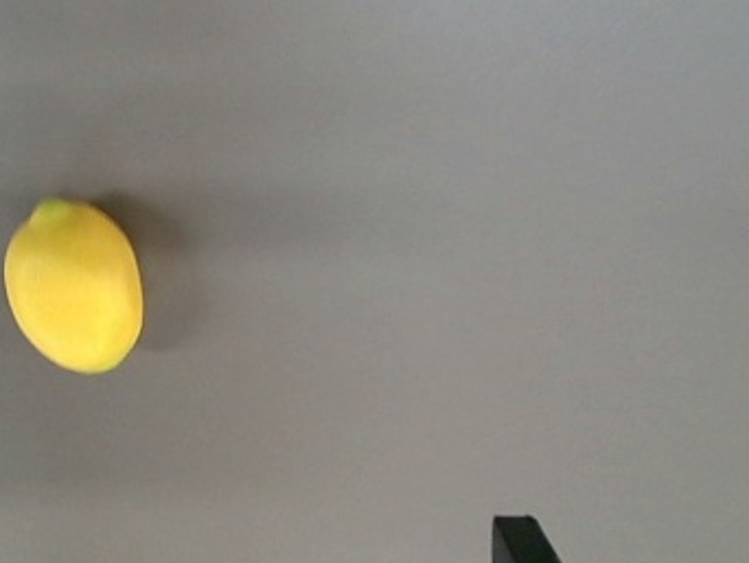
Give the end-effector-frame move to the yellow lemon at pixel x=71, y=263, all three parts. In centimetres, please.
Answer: left by 9.5, up by 1.3, forward by 24.3
